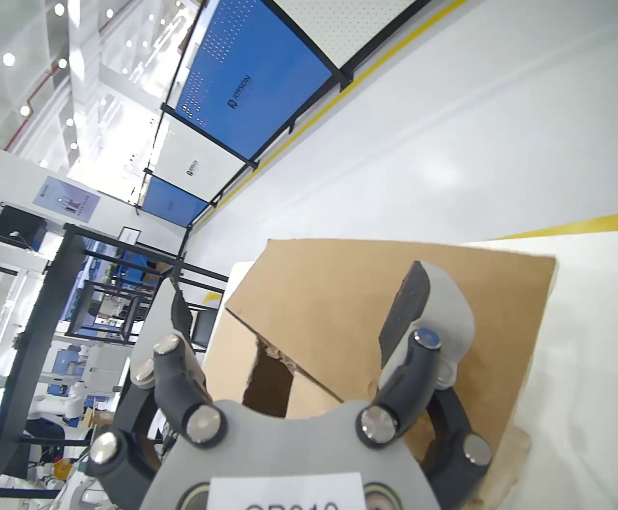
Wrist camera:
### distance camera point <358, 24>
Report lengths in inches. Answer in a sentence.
Point <358, 24> sits 59.6in from the camera.

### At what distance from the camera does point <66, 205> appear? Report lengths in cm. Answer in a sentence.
Point <66, 205> lies at roughly 274.2cm from the camera.

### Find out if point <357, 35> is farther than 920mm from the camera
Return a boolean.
true

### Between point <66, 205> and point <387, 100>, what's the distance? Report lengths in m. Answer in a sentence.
The real-world distance between point <66, 205> and point <387, 100> is approximately 3.702m.

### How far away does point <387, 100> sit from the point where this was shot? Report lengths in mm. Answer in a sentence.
The camera is separated from point <387, 100> by 1446mm.

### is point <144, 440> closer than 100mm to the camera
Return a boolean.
true

